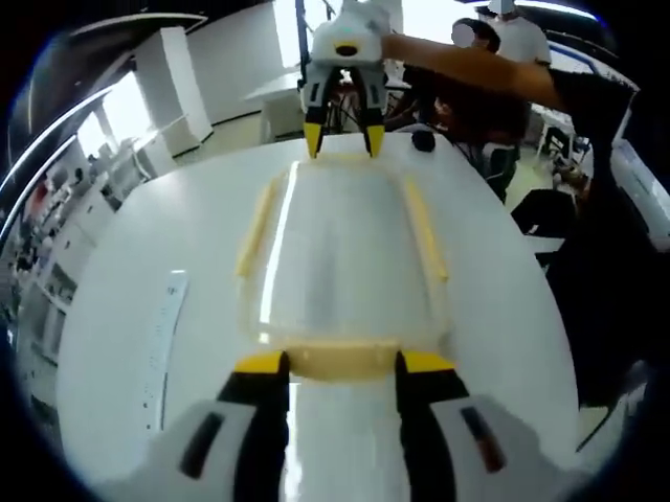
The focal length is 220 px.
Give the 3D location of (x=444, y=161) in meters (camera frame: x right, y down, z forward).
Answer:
(0.246, -0.207, 0.444)

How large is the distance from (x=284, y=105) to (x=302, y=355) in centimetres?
225.9

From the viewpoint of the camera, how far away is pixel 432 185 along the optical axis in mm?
385

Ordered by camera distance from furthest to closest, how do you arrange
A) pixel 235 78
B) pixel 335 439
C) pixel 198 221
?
pixel 235 78 → pixel 198 221 → pixel 335 439

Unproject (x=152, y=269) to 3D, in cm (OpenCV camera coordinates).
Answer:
(-36.6, 3.8, 31.6)

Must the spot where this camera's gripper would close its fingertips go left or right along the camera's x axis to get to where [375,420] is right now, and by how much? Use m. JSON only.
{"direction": "right", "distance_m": 0.038}

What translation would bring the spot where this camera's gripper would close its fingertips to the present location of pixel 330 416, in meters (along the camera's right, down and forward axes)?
(-0.006, 0.116, 0.050)

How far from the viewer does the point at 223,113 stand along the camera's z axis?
346.7cm

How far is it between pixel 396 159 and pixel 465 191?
17.1 cm

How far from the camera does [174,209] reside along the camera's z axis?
1.417ft

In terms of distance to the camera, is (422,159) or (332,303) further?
(422,159)

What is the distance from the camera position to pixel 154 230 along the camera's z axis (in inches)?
15.51

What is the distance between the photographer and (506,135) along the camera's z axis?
0.71 metres

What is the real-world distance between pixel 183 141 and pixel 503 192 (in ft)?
14.03

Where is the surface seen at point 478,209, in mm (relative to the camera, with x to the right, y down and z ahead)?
(252, -73, 335)

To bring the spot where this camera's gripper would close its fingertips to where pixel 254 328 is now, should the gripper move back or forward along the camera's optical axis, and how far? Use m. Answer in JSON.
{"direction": "forward", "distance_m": 0.116}

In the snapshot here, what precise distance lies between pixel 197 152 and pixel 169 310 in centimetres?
367.1

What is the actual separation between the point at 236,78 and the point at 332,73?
15.289 feet

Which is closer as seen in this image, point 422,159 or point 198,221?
point 198,221

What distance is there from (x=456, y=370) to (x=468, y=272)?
0.13 m

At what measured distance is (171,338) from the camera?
9.10 inches

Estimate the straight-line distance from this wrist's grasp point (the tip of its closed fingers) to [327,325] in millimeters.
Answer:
70

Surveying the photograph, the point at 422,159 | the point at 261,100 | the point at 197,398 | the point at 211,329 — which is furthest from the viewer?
the point at 261,100

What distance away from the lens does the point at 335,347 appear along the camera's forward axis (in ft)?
0.38

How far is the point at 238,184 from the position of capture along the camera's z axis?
1.478 ft

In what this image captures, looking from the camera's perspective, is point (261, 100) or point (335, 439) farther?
point (261, 100)

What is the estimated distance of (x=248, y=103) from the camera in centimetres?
153.5
